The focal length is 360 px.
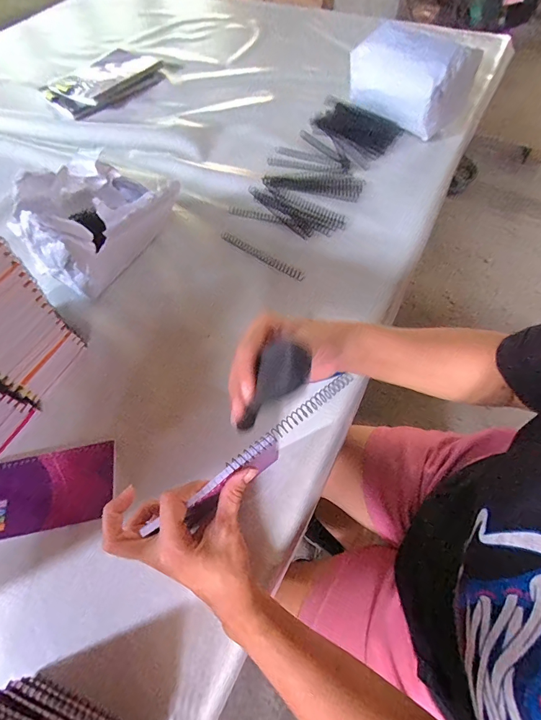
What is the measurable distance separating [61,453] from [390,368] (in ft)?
1.168

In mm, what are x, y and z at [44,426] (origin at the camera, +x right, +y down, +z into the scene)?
(-258, 76, 416)

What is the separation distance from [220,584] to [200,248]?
0.442 metres

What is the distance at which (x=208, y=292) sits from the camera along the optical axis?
0.515 metres

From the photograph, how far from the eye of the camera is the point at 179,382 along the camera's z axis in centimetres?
44.3

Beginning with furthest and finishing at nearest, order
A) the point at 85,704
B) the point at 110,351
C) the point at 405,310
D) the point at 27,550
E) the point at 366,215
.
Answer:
the point at 405,310 > the point at 366,215 > the point at 110,351 > the point at 27,550 > the point at 85,704

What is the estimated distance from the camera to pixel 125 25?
3.473 ft

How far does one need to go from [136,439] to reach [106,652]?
0.615ft

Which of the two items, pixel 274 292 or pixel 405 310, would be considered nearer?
pixel 274 292

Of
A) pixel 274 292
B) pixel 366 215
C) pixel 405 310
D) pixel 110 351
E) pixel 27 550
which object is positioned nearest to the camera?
pixel 27 550

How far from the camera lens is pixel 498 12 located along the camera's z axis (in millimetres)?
1230

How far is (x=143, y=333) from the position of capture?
47.6cm

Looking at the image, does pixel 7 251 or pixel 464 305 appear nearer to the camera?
pixel 7 251

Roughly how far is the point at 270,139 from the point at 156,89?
1.196ft

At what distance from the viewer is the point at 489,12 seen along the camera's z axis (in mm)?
1244

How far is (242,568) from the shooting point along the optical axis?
0.969ft

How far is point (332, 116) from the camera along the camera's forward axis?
26.36 inches

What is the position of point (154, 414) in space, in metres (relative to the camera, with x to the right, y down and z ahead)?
(-0.135, 0.064, 0.423)

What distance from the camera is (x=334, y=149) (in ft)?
2.093

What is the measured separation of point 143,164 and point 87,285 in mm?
299

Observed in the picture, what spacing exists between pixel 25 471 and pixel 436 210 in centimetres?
68.4

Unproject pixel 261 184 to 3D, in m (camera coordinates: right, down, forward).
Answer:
(-0.015, -0.288, 0.598)

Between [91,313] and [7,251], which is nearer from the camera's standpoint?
[7,251]
